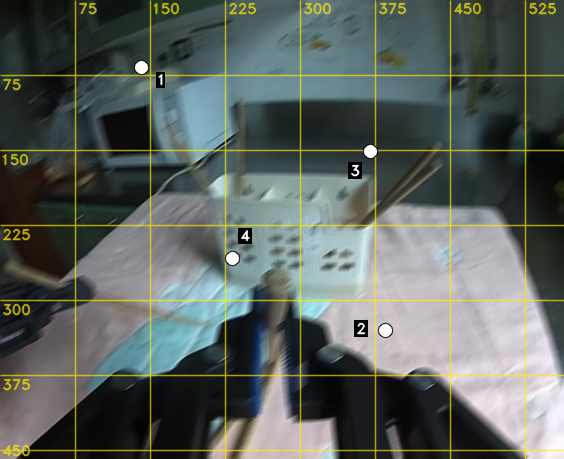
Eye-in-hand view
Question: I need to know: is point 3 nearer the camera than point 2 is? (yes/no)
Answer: no

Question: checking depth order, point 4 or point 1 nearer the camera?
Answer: point 4

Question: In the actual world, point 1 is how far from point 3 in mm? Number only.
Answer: 904

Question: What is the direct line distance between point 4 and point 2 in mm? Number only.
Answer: 218

